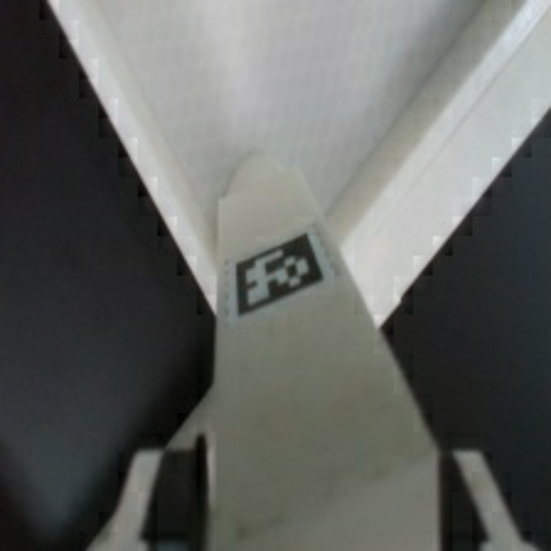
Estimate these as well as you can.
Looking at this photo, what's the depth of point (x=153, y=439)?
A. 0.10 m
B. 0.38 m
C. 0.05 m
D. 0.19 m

D.

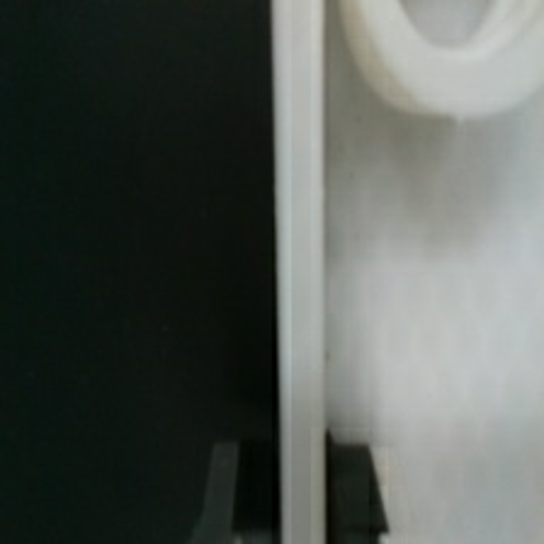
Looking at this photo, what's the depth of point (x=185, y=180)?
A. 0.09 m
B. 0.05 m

A.

